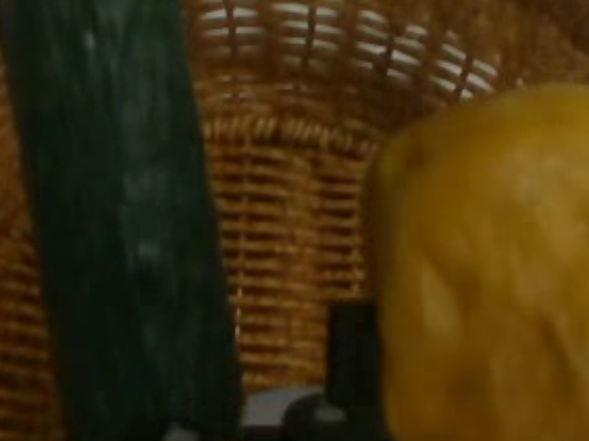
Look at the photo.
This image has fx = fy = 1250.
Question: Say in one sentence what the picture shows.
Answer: A long dark green object that looks like a cucumber and a rounded yellow object are seen close up in front of a brown wicker basket, with dark gripper parts at the bottom.

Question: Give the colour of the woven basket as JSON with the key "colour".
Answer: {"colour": "brown"}

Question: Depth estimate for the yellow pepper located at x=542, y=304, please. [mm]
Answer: ~151 millimetres

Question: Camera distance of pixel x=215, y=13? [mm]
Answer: ~316 millimetres

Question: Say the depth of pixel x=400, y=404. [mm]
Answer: ~154 millimetres

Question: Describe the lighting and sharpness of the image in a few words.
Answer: Dim and rather blurry

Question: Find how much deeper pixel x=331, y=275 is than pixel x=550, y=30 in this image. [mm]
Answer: ~46 millimetres

